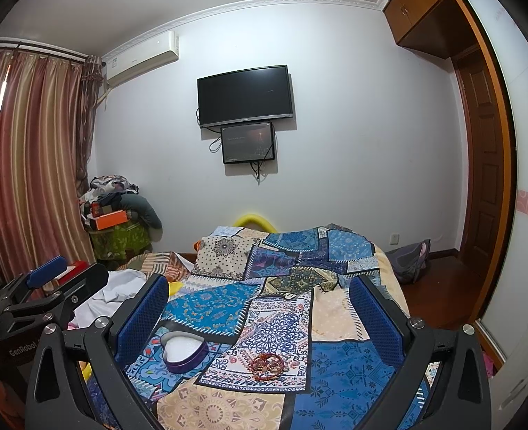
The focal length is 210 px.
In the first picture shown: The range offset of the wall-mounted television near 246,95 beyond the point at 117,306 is 0.77 m.
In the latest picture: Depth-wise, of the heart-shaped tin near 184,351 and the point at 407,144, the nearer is the heart-shaped tin near 184,351.
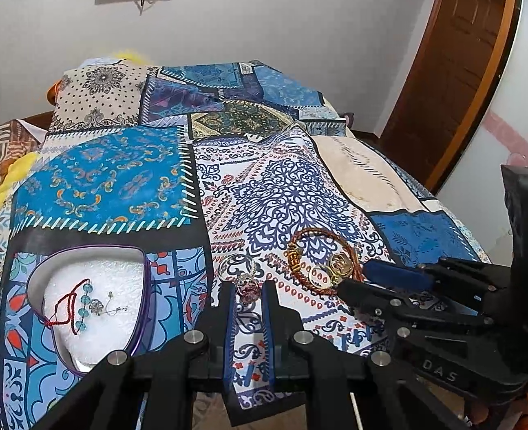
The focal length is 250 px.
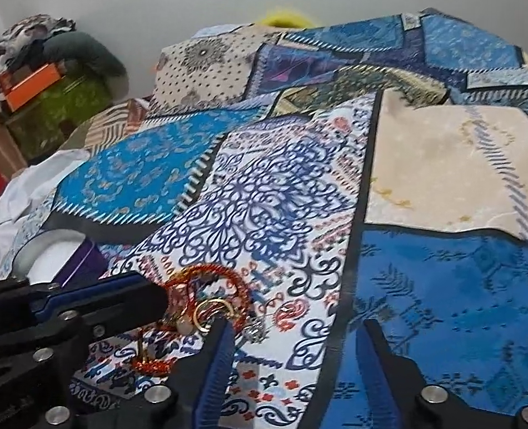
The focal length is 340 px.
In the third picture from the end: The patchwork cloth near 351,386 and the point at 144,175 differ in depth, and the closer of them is the patchwork cloth near 351,386.
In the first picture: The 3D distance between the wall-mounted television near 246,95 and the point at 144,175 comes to 1.16 m.
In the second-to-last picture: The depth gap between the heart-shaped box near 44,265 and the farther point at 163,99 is 0.41 m.
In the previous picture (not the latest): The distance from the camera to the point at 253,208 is 0.22 m.
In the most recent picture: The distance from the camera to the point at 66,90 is 1.42 m.
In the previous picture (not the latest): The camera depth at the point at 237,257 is 0.17 m.
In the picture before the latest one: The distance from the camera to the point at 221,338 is 0.08 m.
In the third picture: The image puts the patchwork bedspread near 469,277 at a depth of 0.14 m.
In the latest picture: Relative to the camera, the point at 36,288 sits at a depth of 0.14 m.
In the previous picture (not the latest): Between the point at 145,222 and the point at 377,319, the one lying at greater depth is the point at 145,222.
